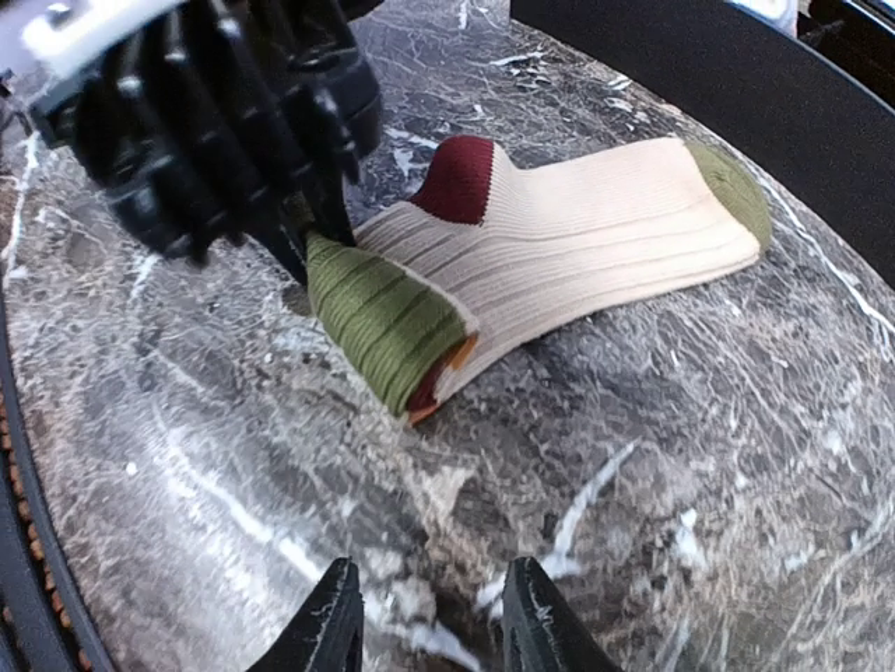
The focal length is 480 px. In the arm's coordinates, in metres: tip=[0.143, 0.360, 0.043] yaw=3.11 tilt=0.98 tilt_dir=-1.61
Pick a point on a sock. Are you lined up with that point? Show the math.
Sock: at (513, 252)
Where the gripper would land if lowered straight down: (437, 583)
Gap right in the picture ≈ 0.029 m
Gap up in the picture ≈ 0.111 m
Picture right, in the arm's axes = (cos(yaw), sin(yaw)) = (cos(3.11), sin(3.11)) = (-1.000, 0.032)
Picture up, in the arm's axes = (-sin(yaw), cos(yaw)) = (-0.032, -1.000)
Move = gap right × picture right + gap up × picture up = 0.029 × (-1.000, 0.032) + 0.111 × (-0.032, -1.000) = (-0.033, -0.110) m
Goal = tip + move = (0.143, 0.360) + (-0.033, -0.110) = (0.110, 0.250) m
Length of the move = √((-0.033)² + (-0.110)²) = 0.115 m
Lined up (within 0.02 m)? 0.115 ≥ 0.02, so no
